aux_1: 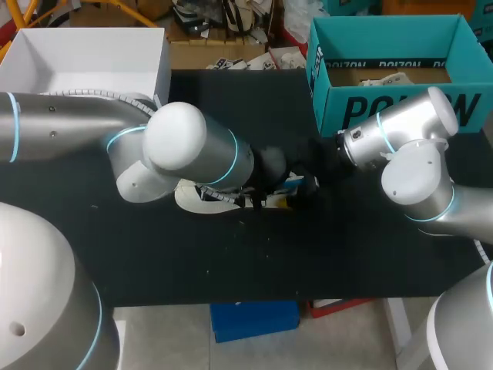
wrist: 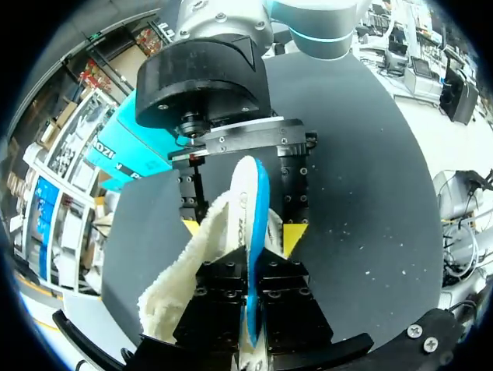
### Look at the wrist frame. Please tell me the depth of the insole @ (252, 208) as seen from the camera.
10.7 centimetres

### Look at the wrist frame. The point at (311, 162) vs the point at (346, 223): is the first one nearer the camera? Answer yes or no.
No

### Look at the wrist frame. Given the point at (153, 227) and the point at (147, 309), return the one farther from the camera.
The point at (153, 227)

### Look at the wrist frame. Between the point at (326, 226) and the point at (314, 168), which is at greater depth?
The point at (314, 168)

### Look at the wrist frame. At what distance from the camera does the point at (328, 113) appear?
20.5 centimetres

